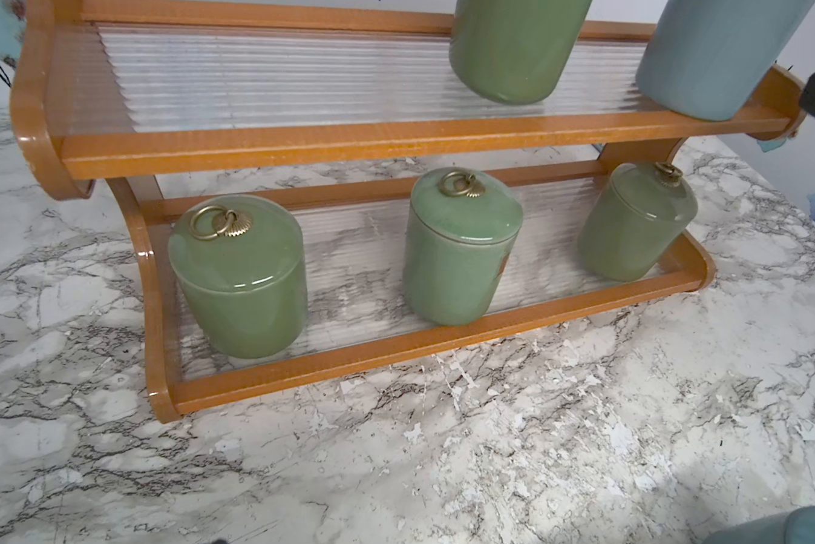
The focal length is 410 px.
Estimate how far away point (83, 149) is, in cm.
16.8
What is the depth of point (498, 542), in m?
0.267
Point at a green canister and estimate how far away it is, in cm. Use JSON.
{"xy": [466, 214], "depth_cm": 26.7}
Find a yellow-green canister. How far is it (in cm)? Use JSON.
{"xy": [648, 204], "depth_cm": 33.2}
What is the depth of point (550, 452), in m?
0.307
